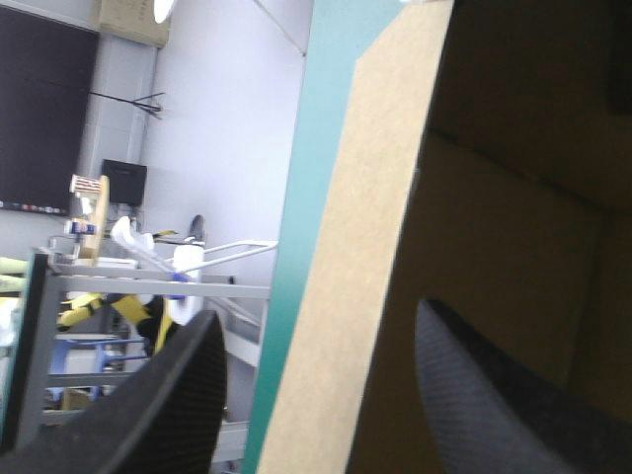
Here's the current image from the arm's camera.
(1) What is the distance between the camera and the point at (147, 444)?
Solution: Maybe 7.1 cm.
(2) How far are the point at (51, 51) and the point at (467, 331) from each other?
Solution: About 649.3 cm apart.
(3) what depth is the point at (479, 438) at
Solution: Depth: 8.0 cm.
